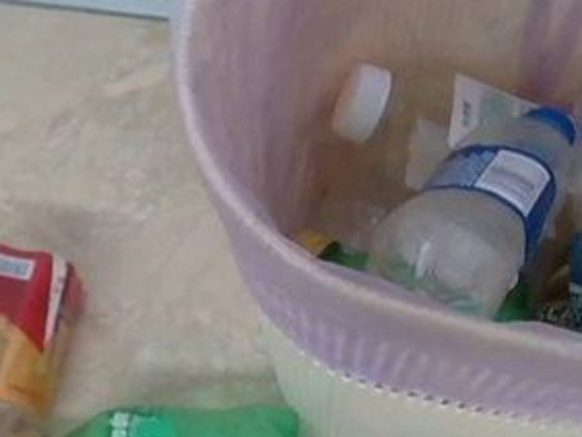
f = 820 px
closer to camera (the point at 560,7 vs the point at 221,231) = The point at 560,7.
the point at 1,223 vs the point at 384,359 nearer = The point at 384,359.
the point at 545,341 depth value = 17.9 centimeters.
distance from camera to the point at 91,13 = 60.9 centimeters.
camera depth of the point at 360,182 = 46.6 centimeters.
